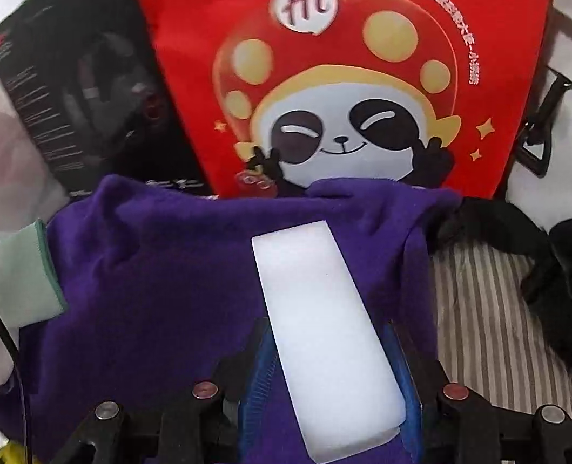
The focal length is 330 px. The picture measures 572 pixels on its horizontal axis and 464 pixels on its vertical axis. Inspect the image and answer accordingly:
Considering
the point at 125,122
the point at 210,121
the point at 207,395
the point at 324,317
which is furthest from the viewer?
the point at 125,122

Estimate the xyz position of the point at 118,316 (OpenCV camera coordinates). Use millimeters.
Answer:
(-131, 63, 227)

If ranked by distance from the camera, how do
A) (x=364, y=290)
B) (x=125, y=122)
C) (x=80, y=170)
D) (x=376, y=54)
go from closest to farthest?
(x=376, y=54), (x=364, y=290), (x=125, y=122), (x=80, y=170)

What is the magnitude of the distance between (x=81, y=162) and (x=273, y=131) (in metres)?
0.22

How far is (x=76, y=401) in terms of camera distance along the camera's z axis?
0.19 m

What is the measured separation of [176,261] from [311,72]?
6.60 inches

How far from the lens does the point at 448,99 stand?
16.0cm

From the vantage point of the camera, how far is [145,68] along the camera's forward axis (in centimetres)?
20.1

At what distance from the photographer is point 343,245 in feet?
0.71

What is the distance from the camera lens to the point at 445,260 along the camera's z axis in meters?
0.21

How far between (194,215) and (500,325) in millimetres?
224

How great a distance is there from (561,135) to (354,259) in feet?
0.51

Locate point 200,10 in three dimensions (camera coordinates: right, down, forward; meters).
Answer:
(-0.054, -0.128, 0.158)

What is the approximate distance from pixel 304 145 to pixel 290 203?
1.52 inches

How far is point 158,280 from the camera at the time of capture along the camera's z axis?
241 millimetres

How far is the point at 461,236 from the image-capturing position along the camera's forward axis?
21.9 centimetres

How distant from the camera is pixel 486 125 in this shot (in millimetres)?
165

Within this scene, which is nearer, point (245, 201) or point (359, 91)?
point (359, 91)

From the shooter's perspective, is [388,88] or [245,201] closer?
[388,88]

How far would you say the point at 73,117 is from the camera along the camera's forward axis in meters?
0.24

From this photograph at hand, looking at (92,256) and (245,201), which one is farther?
(92,256)

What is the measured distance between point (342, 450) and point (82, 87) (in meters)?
0.29

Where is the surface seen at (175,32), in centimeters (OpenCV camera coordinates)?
(-7.3, -12.4, 17.2)
